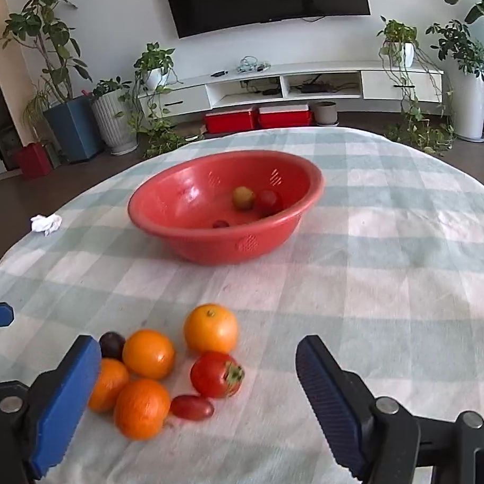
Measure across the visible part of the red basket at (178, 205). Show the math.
Actual span ≈ 16.8 cm
Edges: (130, 217), (318, 198)
Span in the image = sqrt((318 - 130)^2 + (217 - 198)^2) = 189 px
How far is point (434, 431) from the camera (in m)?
0.061
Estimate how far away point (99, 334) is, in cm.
27.1
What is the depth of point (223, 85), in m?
2.086
